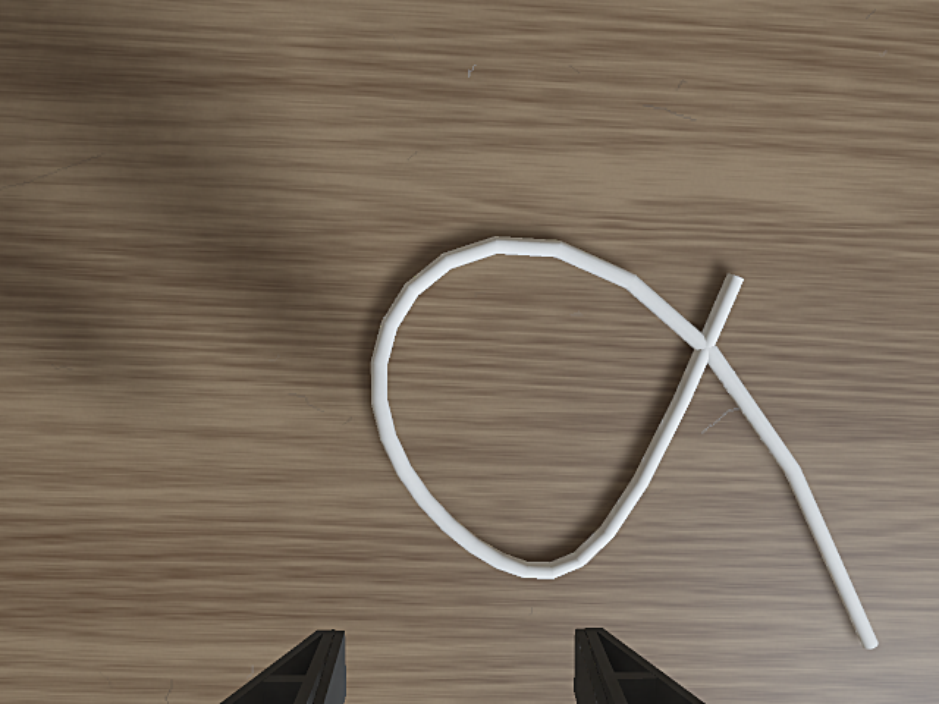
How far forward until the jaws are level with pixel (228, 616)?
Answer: 1.9 inches.
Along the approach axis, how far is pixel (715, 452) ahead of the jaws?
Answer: 2.1 inches.
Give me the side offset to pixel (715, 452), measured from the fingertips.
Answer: Right by 2.5 inches.
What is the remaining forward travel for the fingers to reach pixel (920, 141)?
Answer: 2.2 inches.
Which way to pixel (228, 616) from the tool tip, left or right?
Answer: Left.
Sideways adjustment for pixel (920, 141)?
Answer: Right by 4.4 inches.
